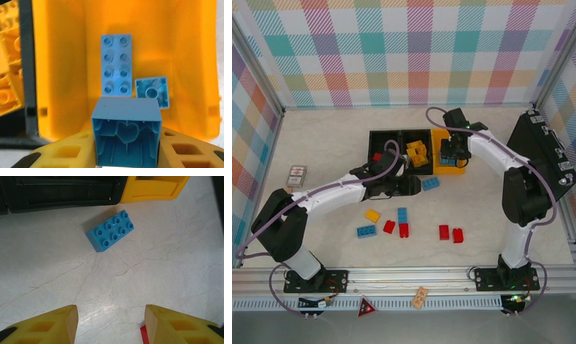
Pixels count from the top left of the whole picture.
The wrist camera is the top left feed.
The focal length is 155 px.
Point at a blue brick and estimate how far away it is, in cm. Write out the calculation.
Pixel: (126, 133)
Endpoints: (93, 130), (159, 134)
Size in the image = sqrt((159 - 93)^2 + (134 - 130)^2) = 66 px
Physical size: about 3.0 cm
Depth = focal length * physical size / size in the image = 155 * 3.0 / 66 = 7.0 cm
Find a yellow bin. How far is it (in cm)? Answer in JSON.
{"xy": [188, 42], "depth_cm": 12.0}
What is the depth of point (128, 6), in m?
0.170
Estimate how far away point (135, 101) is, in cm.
8.0
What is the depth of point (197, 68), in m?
0.106
